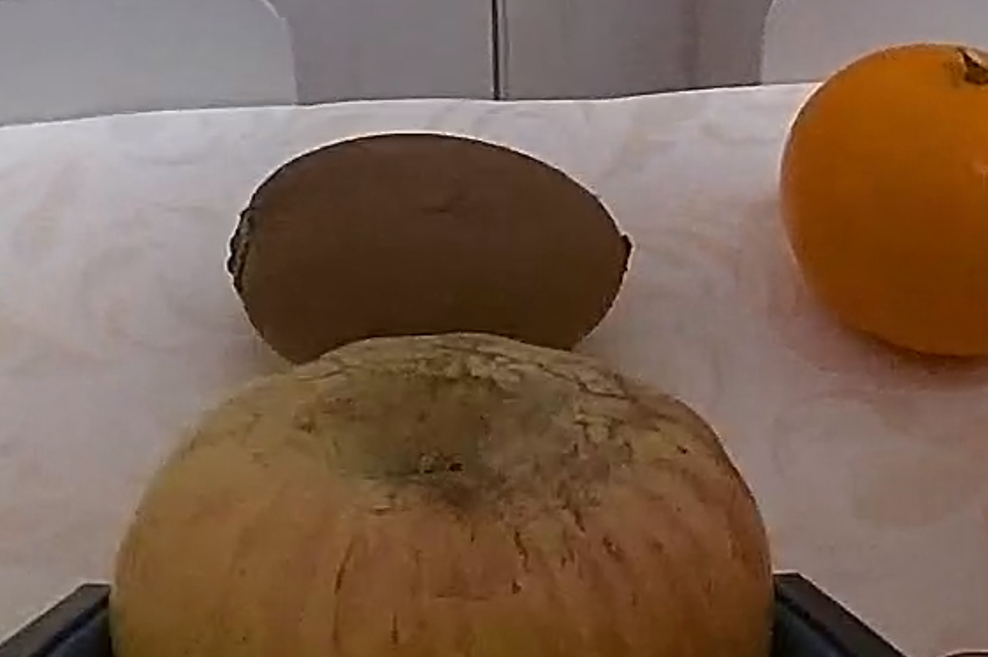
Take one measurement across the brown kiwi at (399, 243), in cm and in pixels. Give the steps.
Actual size ≈ 6.6 cm
Edges: (228, 253), (621, 232)
Apparent size = √((621 − 228)² + (253 − 232)²) = 394 px
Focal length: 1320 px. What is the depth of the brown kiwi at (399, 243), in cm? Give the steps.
Depth = focal length × actual size / apparent size = 1320 × 6.6 / 394 = 22.1 cm
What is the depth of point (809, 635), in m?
0.121
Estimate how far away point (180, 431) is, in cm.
21.8
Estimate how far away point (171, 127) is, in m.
0.281
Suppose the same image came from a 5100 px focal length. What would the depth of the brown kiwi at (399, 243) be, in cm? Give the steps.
Depth = focal length × actual size / apparent size = 5100 × 6.6 / 394 = 85.4 cm
